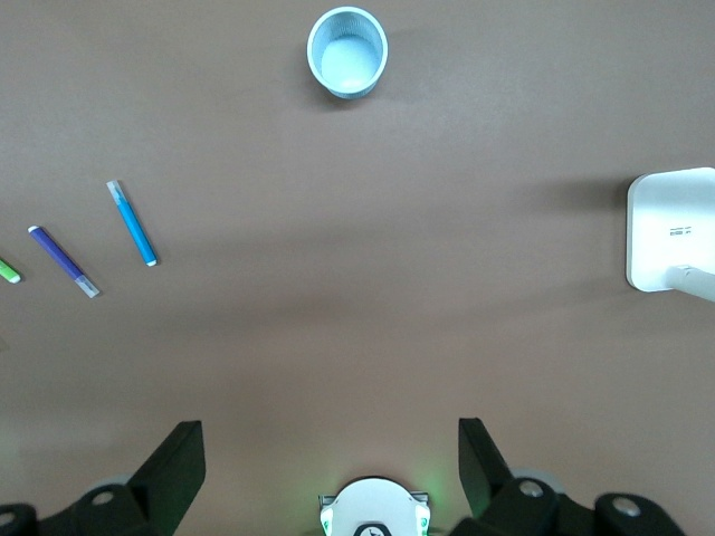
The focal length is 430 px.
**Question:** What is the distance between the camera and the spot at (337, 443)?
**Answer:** I'd estimate 71.9 centimetres.

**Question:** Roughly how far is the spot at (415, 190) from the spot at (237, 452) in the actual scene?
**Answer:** approx 52.4 centimetres

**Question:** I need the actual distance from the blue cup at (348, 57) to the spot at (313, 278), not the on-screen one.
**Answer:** I'd say 30.9 centimetres.

